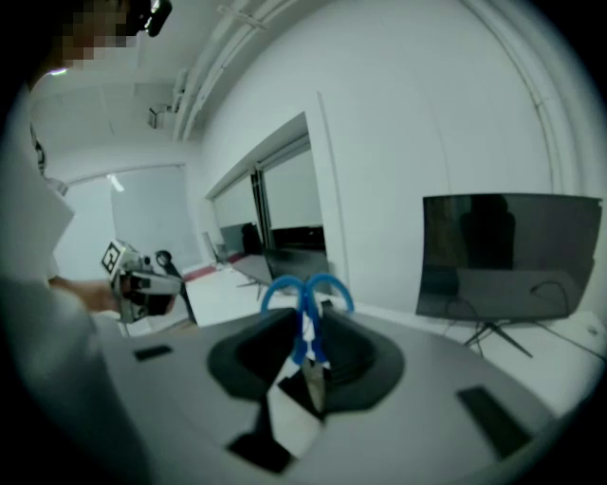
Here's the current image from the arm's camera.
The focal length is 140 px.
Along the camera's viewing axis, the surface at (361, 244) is 0.638m out.
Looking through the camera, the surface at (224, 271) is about 1.415m away.
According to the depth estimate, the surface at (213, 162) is 1.501m from the camera.
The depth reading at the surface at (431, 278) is 0.309m.
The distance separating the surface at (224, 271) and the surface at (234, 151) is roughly 1.228m.
